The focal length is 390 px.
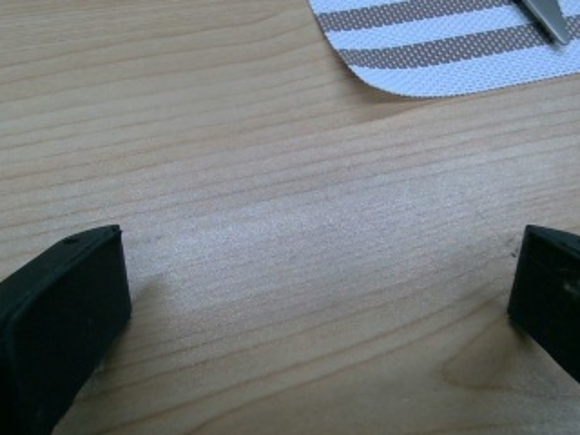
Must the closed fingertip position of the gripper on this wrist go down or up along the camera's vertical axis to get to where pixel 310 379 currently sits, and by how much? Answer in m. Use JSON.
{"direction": "down", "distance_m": 0.029}

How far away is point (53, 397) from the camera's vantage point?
0.203 ft

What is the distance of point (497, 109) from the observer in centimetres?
12.7

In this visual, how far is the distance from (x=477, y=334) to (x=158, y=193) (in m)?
0.091

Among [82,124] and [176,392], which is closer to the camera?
[176,392]

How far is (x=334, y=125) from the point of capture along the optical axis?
12.2 centimetres

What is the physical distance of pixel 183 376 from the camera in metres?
0.089

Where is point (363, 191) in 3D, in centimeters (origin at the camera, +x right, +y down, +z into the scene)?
(2.1, -0.7, 11.2)

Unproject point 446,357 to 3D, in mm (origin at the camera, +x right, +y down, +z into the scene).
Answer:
(37, 33, 93)

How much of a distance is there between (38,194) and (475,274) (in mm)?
121

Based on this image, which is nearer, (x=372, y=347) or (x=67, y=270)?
(x=67, y=270)

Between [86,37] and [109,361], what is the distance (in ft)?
0.371

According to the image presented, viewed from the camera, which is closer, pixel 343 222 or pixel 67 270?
pixel 67 270

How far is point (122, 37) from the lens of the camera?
5.43 inches

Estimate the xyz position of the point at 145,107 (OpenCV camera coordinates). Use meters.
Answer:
(-0.046, -0.035, 0.124)

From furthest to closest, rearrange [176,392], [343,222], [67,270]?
[343,222] > [176,392] > [67,270]

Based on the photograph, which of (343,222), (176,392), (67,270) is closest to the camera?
(67,270)

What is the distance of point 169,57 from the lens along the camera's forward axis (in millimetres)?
134

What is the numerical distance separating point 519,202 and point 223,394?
0.094 meters

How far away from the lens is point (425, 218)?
0.358 ft

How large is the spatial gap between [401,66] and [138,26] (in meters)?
0.094

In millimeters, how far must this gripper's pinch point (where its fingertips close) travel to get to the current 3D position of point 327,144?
31

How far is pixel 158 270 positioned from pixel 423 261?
2.70 inches

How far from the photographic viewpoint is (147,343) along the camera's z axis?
9.2cm

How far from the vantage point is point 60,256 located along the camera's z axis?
0.069m

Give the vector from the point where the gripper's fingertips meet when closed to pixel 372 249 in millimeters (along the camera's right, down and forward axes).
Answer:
(15, 1, -9)

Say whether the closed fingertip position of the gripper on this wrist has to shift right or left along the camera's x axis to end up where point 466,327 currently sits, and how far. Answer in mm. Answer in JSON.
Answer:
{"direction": "right", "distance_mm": 36}
